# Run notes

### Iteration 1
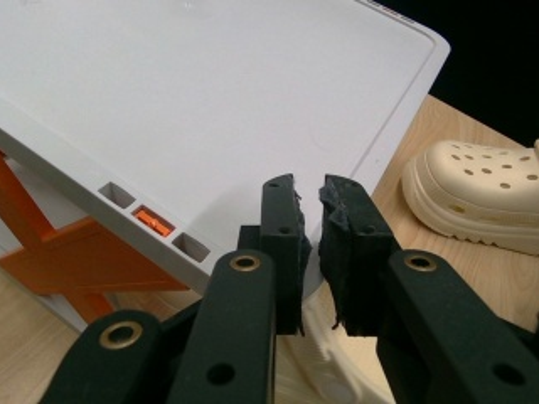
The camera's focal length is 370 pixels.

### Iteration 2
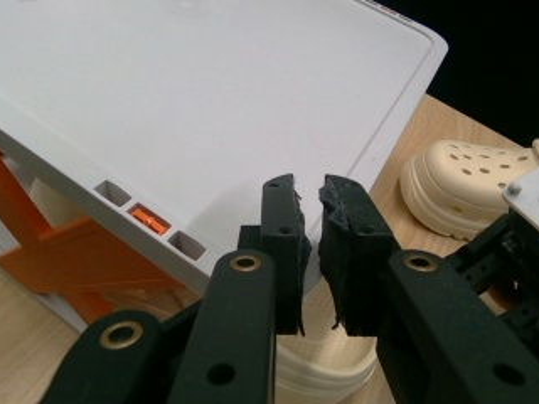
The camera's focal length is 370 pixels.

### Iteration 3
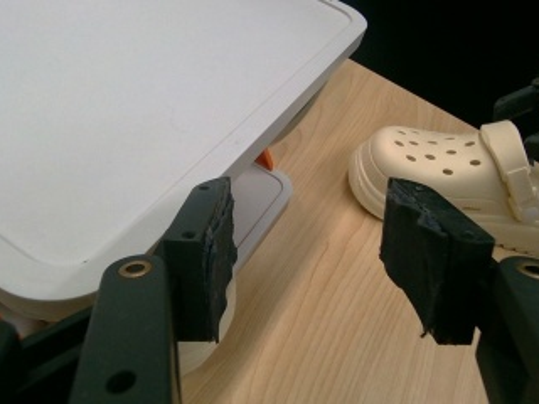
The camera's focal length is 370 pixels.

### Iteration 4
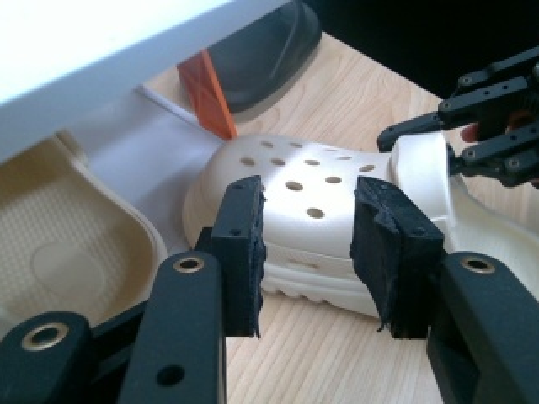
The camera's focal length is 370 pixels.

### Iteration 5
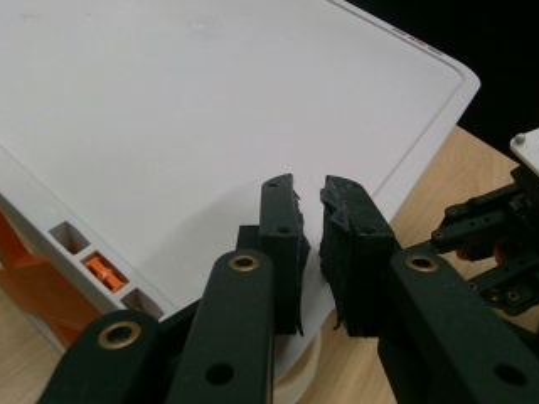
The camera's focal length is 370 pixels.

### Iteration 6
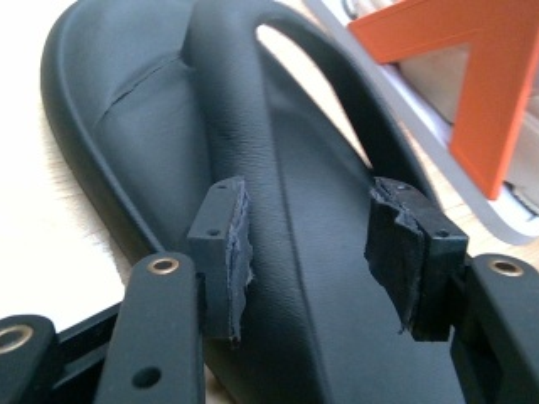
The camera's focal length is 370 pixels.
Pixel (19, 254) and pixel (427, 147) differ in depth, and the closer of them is pixel (19, 254).
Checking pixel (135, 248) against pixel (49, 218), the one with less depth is pixel (135, 248).
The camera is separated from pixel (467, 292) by 7.2 centimeters.
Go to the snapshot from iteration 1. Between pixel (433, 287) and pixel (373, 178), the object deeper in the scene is pixel (373, 178).
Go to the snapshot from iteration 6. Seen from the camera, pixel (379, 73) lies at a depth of 23.3 centimeters.
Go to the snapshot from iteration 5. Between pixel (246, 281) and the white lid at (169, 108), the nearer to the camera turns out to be pixel (246, 281).
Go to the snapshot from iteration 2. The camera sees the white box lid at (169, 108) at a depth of 13.7 centimeters.
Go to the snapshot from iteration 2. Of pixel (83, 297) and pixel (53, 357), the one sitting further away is pixel (53, 357).
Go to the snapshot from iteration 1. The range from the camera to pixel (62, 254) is 14.8 centimeters.
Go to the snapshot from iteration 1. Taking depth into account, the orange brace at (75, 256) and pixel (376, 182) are 11.9 centimeters apart.
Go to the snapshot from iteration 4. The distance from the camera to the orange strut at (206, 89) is 28.6 centimeters.
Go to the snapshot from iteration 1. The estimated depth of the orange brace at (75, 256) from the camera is 14.2 centimeters.
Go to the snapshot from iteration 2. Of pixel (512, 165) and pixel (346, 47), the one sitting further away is pixel (512, 165).
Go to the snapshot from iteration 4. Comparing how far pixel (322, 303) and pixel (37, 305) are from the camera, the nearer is pixel (37, 305).
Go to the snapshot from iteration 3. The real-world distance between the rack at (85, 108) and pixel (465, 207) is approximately 33.6 centimeters.
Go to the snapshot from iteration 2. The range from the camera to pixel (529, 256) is 20.3 centimeters.
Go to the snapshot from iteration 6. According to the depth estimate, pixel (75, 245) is 13.5 centimeters from the camera.
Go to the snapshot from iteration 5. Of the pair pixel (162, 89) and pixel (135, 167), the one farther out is pixel (162, 89).
